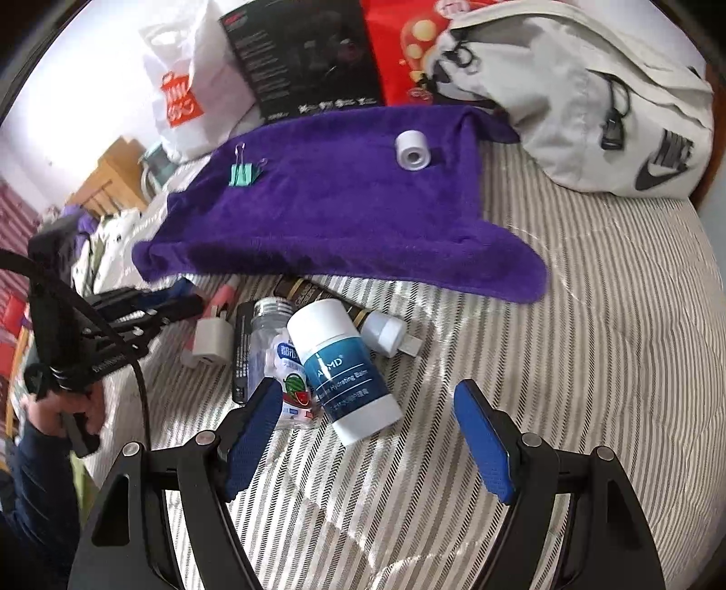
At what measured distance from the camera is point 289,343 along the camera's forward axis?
0.509ft

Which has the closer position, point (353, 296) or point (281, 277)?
point (353, 296)

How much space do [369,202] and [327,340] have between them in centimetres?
13.9

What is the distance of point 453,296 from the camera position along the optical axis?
0.176 metres

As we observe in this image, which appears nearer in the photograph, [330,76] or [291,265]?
[291,265]

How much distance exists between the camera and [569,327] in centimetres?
14.8

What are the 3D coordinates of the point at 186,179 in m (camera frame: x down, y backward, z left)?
(-0.232, -0.382, 0.327)

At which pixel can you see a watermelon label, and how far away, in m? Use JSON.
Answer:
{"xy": [284, 363], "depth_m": 0.148}

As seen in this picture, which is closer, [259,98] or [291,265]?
[291,265]

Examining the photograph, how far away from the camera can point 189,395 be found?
0.185 m

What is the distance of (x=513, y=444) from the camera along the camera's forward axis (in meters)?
0.068

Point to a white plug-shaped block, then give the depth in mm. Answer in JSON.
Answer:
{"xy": [211, 341], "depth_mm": 173}

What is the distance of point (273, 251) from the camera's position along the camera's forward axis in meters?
0.185

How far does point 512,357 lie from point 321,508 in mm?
145

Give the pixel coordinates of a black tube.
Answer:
(243,350)

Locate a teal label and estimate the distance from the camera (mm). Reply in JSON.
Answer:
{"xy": [345, 372], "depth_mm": 133}

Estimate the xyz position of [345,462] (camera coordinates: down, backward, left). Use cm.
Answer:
(8.9, -14.3, 1.4)

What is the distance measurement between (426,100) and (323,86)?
152 mm

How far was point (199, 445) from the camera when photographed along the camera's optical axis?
6.5 centimetres

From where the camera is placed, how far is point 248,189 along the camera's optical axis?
0.284 m

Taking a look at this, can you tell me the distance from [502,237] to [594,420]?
12.7cm

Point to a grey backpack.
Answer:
(590, 100)
